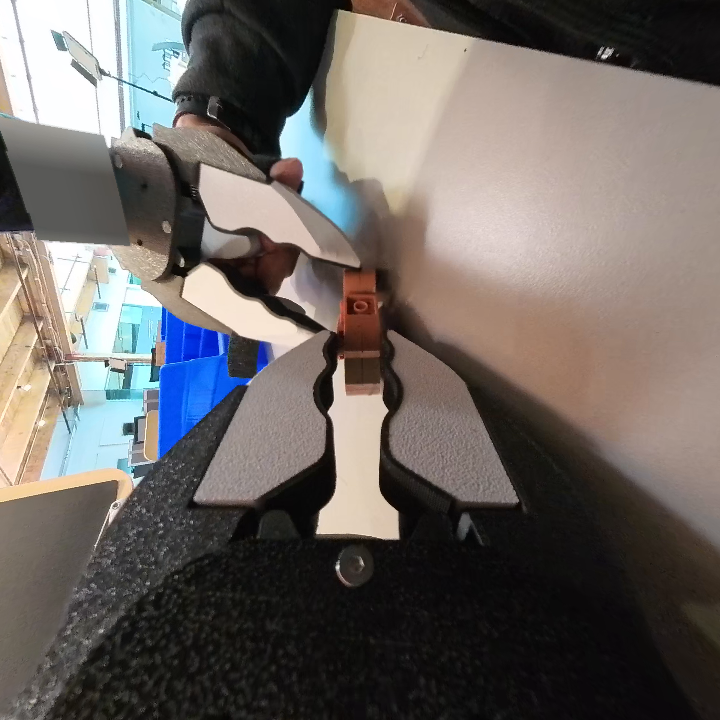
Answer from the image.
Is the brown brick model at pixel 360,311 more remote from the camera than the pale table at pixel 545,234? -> Yes
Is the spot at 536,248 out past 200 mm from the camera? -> No
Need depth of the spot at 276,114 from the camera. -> About 249 mm
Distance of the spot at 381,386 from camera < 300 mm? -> Yes
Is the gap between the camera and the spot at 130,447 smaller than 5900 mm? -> Yes
